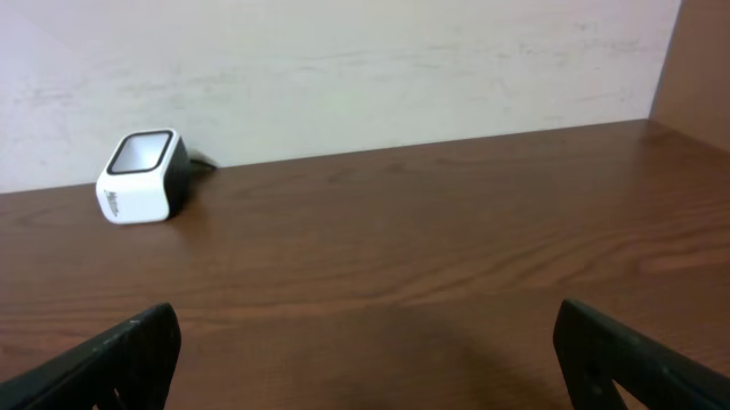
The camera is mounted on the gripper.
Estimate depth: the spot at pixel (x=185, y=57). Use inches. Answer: 20.3in
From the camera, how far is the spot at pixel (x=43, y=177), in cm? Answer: 59.0cm
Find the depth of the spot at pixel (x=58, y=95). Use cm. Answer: 53.0cm
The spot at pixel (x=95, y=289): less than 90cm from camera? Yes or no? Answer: yes
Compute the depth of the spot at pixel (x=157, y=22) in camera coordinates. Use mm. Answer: 491mm
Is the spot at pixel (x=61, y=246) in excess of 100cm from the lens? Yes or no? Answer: no
